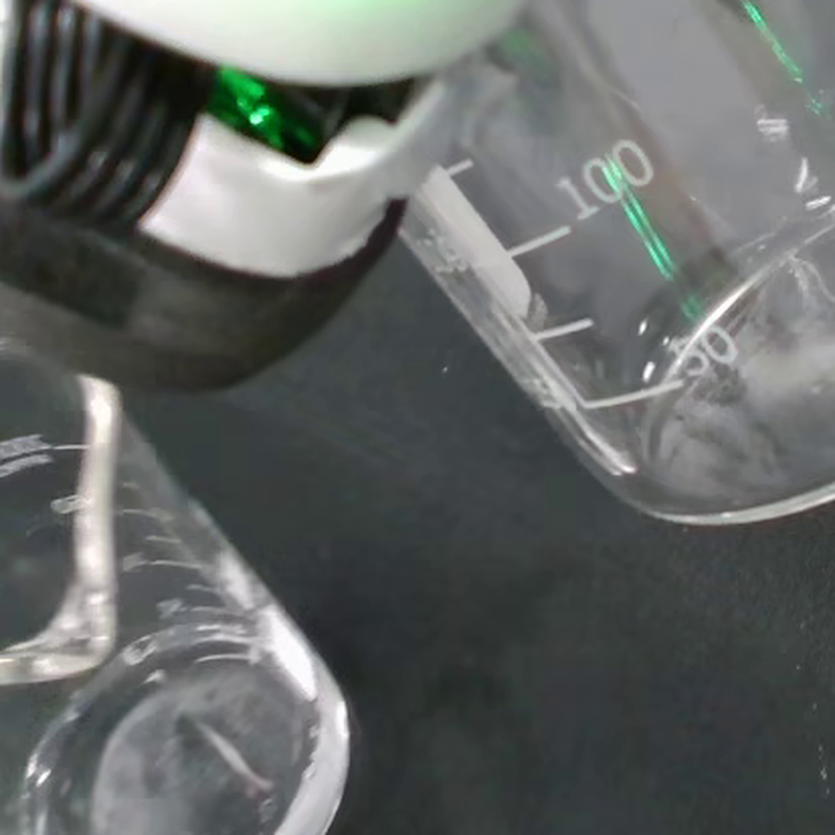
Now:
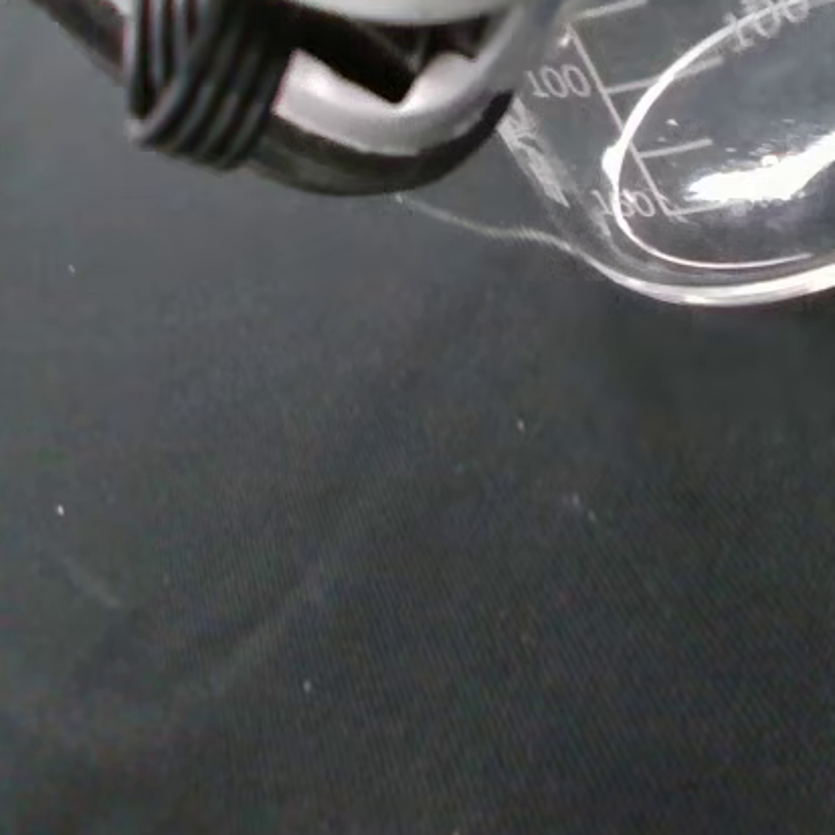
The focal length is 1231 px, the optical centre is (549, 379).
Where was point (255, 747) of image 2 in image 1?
[652, 543]
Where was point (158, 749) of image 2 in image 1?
[579, 532]
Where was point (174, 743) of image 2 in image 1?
[590, 530]
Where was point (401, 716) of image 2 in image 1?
[753, 545]
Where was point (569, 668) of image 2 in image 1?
out of view
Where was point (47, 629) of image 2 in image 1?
[462, 440]
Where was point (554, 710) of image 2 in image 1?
out of view
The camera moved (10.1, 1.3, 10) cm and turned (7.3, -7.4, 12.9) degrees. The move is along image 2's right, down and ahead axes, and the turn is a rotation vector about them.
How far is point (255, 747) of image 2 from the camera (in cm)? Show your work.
In image 1: (652, 543)
Lens distortion: small
Without the rotation = (652, 543) rotated by (-7.3, 7.4, -12.9) degrees = (872, 663)
Disparity in x = 872 - 255 = 617 px
Pixels from centre = 872 - 549 = 323 px
Depth = (focal length * move right - pixels from centre * move ahead) / disparity = (1231 * 10.1 - 323 * 10) / 617 = (12433.1 - 3230) / 617 = 9203.1 / 617 = 14.9 cm
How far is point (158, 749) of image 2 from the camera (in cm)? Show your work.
In image 1: (579, 532)
Lens distortion: small
Without the rotation = (579, 532) rotated by (-7.3, 7.4, -12.9) degrees = (794, 667)
Disparity in x = 794 - 158 = 636 px
Pixels from centre = 794 - 549 = 245 px
Depth = (focal length * move right - pixels from centre * move ahead) / disparity = (1231 * 10.1 - 245 * 10) / 636 = (12433.1 - 2450) / 636 = 9983.1 / 636 = 15.7 cm
